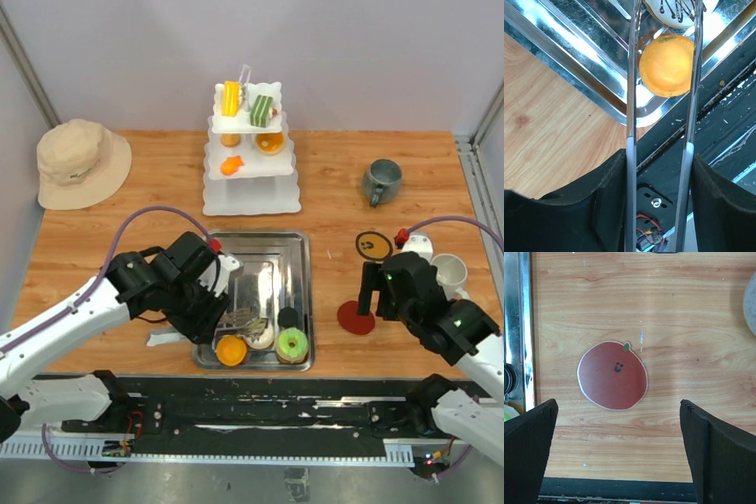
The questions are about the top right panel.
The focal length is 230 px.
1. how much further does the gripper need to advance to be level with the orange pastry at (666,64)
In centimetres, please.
10.6 cm
